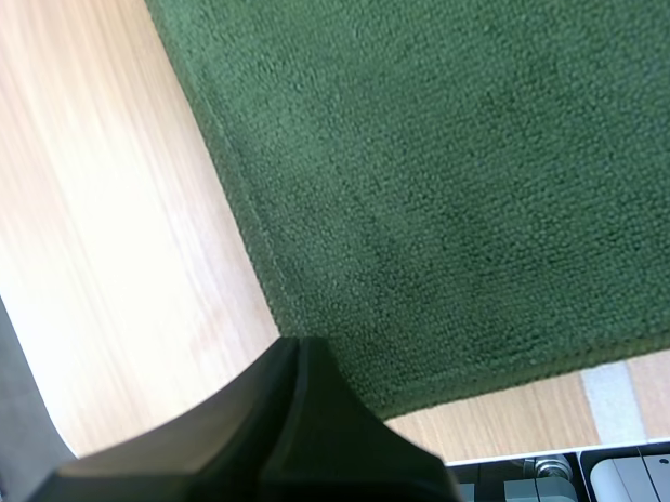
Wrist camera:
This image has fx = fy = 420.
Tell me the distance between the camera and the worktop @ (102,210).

Around 16.6 cm

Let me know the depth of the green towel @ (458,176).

Around 11.8 cm

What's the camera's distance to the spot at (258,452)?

Around 6.9 cm

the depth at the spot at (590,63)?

Around 10.3 cm

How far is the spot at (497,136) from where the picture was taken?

Around 11.3 cm

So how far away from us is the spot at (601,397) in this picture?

Around 12.1 cm

